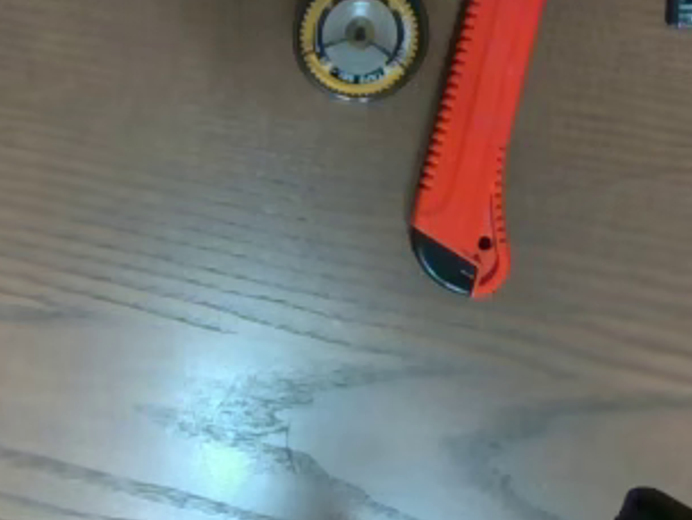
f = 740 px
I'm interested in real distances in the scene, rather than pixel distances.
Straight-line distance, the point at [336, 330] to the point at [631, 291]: 4 inches.
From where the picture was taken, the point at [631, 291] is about 11 inches away.
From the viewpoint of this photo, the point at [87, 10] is 10 inches away.
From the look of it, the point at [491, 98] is 10 inches from the camera.
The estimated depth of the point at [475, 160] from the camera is 10 inches.
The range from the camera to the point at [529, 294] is 11 inches.
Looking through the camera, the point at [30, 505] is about 12 inches away.
